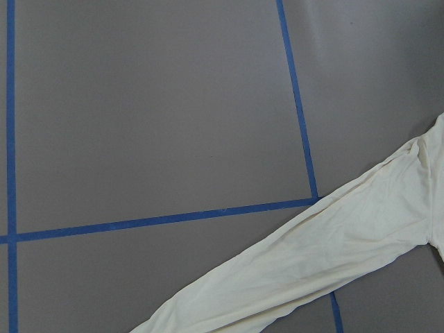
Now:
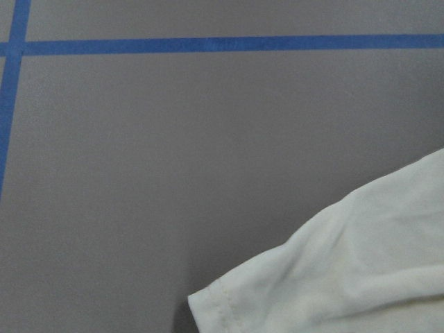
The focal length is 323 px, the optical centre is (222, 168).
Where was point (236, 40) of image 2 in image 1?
[125, 222]
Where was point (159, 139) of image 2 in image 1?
[91, 278]
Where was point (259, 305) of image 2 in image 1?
out of view
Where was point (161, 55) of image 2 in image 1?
[88, 234]
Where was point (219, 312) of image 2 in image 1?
out of view
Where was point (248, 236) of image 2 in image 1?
[135, 317]
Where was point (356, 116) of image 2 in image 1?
[181, 255]
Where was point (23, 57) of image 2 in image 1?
[17, 243]
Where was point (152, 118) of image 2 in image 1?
[87, 268]
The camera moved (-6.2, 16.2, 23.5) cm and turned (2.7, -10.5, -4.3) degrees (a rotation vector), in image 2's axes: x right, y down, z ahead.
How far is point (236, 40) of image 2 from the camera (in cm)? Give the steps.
Same point in image 1: (125, 222)
Lens distortion: small
Corrected for the turn = (125, 222) rotated by (-2.7, 10.5, 4.3) degrees = (182, 230)
Disparity in y = 230 - 40 = 190 px
Pixels from centre = 230 - 168 = 62 px
Depth = (focal length × move down - pixels from centre × move ahead) / disparity = (323 × 16.2 - 62 × 23.5) / 190 = (5232.6 - 1457) / 190 = 3775.6 / 190 = 19.9 cm
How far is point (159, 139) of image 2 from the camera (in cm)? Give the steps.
Same point in image 1: (91, 278)
Lens distortion: small
Corrected for the turn = (91, 278) rotated by (-2.7, 10.5, 4.3) degrees = (146, 281)
Disparity in y = 281 - 139 = 142 px
Pixels from centre = 281 - 168 = 113 px
Depth = (focal length × move down - pixels from centre × move ahead) / disparity = (323 × 16.2 - 113 × 23.5) / 142 = (5232.6 - 2655.5) / 142 = 2577.1 / 142 = 18.1 cm
